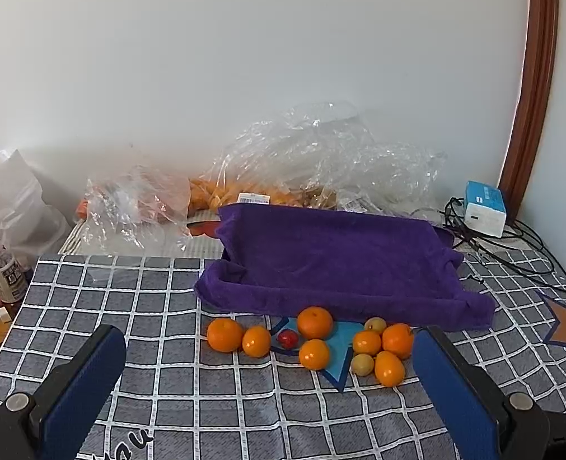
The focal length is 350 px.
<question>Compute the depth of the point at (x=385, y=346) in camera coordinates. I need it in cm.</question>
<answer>35.2 cm</answer>
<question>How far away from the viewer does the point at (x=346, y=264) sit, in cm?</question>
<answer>49.7 cm</answer>
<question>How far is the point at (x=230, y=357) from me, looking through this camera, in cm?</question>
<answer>35.0 cm</answer>
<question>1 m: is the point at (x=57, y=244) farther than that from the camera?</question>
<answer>no</answer>
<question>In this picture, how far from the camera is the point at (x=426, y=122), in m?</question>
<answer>0.657 m</answer>
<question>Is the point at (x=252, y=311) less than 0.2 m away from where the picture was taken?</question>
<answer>no</answer>
